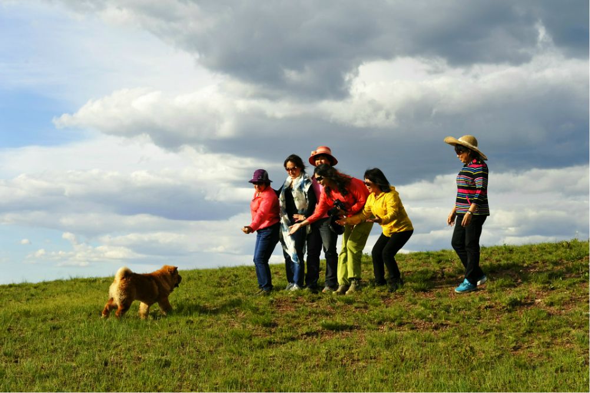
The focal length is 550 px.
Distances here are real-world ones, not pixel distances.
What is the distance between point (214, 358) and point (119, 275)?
296cm

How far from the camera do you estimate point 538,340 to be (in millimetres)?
9586

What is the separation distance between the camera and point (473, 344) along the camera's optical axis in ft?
31.1

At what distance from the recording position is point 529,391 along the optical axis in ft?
25.9

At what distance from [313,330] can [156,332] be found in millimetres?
2952

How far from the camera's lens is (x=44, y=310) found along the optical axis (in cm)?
1320

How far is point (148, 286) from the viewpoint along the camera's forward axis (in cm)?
1127

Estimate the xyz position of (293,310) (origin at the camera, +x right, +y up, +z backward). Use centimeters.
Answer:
(-3, -236, -1148)

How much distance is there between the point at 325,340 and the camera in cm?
984

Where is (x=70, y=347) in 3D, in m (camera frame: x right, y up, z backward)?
(-4.07, -2.75, -10.04)

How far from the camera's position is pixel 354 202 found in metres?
12.1

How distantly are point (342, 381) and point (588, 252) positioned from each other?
9630 millimetres

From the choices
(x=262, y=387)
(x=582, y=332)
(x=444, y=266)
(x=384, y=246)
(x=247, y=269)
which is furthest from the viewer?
(x=247, y=269)

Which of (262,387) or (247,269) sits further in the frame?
(247,269)

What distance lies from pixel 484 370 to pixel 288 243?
544 cm

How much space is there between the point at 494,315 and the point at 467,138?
12.0ft

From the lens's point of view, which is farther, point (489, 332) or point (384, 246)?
point (384, 246)

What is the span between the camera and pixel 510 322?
408 inches

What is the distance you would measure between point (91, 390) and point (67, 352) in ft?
5.94

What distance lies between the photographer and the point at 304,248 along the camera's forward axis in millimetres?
12758

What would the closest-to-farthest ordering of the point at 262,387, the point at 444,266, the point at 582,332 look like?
the point at 262,387, the point at 582,332, the point at 444,266

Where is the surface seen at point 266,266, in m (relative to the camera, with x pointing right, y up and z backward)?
(-0.67, -1.63, -12.96)
